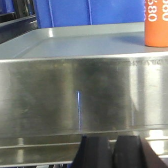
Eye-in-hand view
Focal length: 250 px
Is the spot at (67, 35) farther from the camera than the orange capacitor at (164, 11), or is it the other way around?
spot at (67, 35)
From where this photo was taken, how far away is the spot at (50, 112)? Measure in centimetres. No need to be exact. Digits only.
22
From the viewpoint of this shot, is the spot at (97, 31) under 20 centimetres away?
no
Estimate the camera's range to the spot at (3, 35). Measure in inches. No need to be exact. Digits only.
18
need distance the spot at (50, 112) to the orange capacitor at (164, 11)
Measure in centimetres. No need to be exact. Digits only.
17
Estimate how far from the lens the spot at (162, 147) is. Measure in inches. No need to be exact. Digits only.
9
